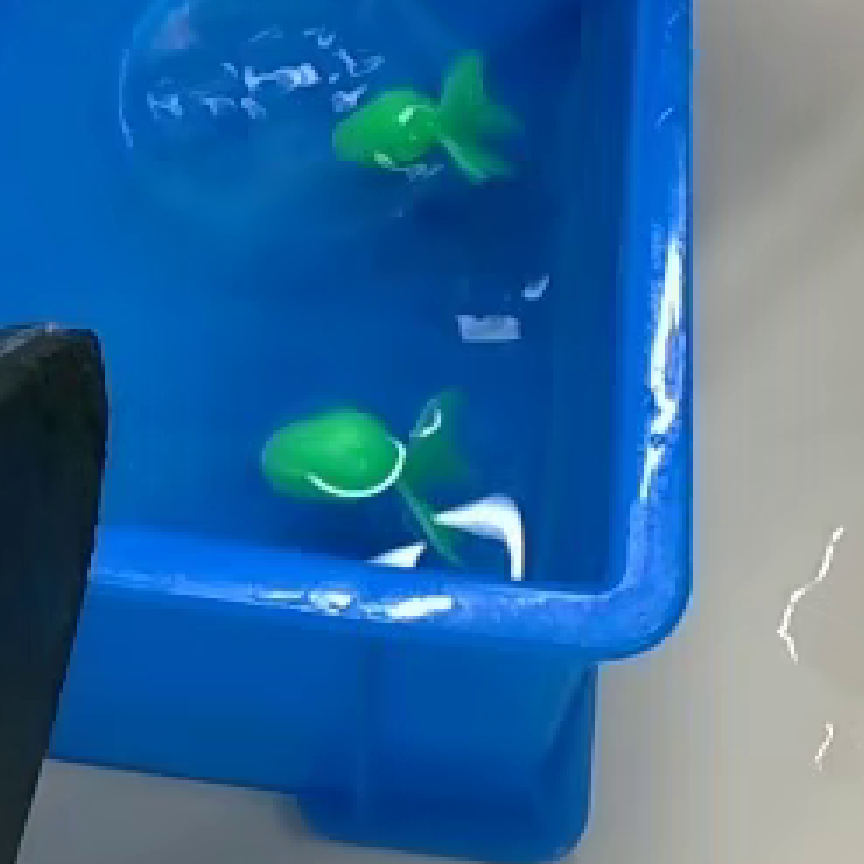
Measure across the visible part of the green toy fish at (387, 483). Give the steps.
Physical size ~ 3.1 cm
Opposite edges: (284, 494), (462, 476)
Apparent size = sqrt((462 - 284)**2 + (494 - 476)**2) = 179 px
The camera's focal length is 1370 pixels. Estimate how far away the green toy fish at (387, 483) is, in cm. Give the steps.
Distance from the camera = focal length * physical size / apparent size = 1370 * 3.1 / 179 = 23.7 cm
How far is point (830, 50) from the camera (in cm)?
33.6
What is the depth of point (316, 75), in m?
0.278
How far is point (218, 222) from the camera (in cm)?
25.7
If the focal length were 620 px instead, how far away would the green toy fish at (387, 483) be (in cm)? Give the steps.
Distance from the camera = focal length * physical size / apparent size = 620 * 3.1 / 179 = 10.7 cm
